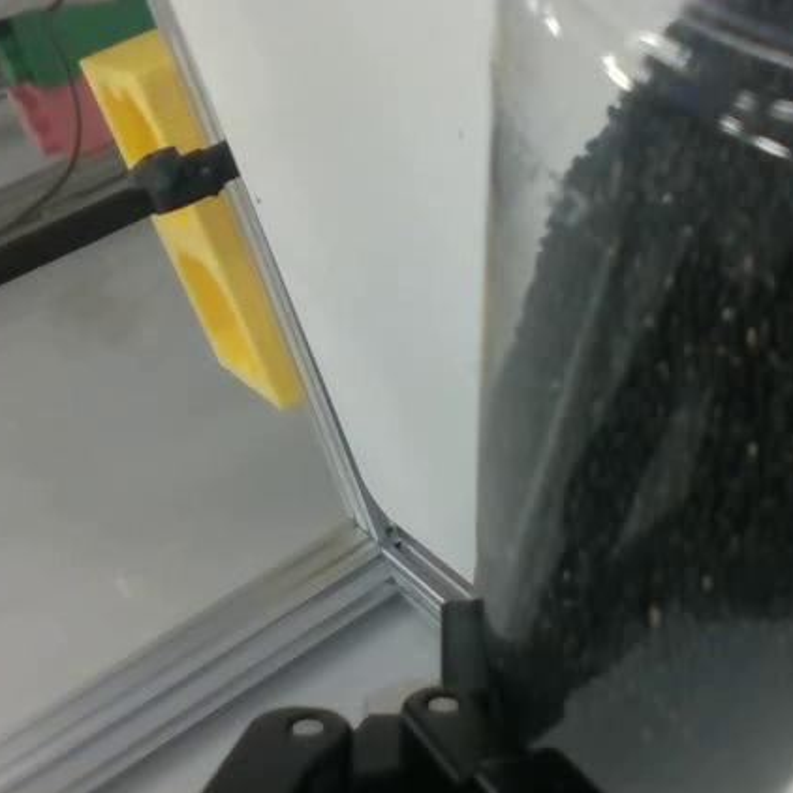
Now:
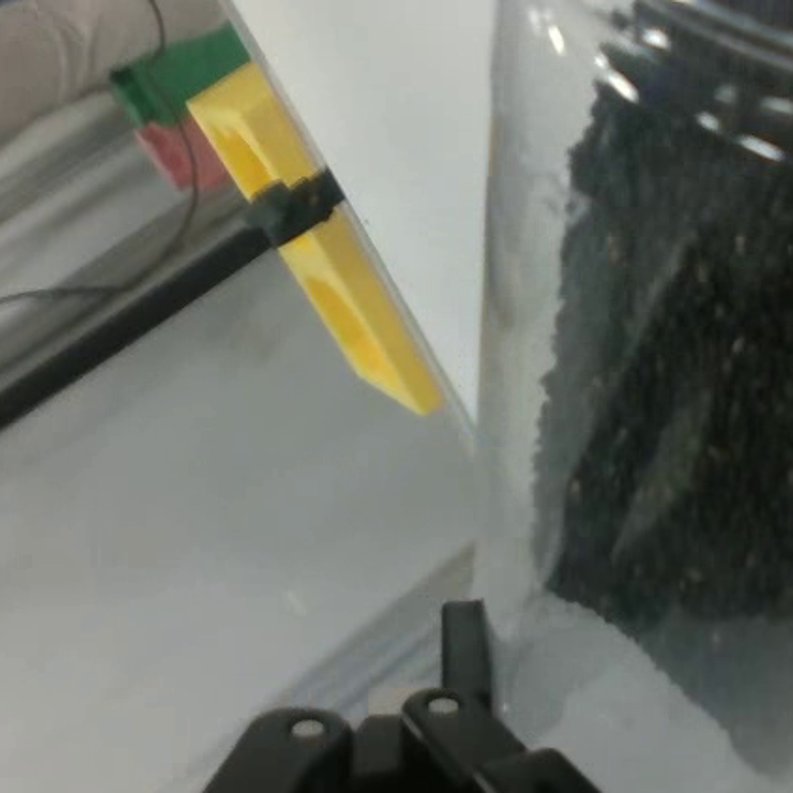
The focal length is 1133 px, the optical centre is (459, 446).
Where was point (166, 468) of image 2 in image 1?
out of view
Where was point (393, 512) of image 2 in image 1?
[235, 505]
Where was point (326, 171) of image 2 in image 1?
[222, 145]
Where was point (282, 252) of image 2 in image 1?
[157, 223]
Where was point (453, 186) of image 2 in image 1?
[357, 173]
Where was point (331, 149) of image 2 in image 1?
[233, 122]
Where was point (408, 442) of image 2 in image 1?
[258, 438]
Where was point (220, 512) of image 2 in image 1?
[51, 486]
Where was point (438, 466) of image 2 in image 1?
[287, 466]
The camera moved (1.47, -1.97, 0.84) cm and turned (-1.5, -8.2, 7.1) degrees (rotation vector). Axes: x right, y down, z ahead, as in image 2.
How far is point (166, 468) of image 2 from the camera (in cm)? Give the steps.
Match in image 1: out of view, so can't triangulate
Depth by eye ≈ 135.3 cm
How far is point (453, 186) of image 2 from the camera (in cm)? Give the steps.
Match in image 1: (357, 173)
Lens distortion: small
Corrected for the turn = (357, 173) rotated by (1.5, 8.2, -7.1) degrees = (484, 148)
Shift in y = 148 - 186 = -38 px
Pixels from centre = 148 - 446 = -298 px
Depth = (focal length · move down - pixels from centre · move ahead) / shift = (1133 · (-1.97) - (-298) · 0.84) / (-38) = (-2232.01 - (-250.32)) / (-38) = -1981.69 / (-38) = 52.1 cm
